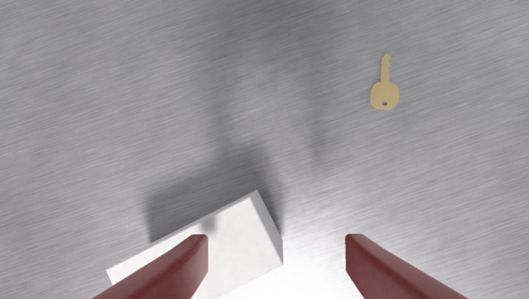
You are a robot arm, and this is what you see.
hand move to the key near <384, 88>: right by 0.083 m; up by 0.101 m; forward by 0.083 m
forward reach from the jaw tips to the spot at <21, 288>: 0.086 m
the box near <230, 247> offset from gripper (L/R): left by 0.026 m
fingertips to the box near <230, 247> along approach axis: 0.023 m
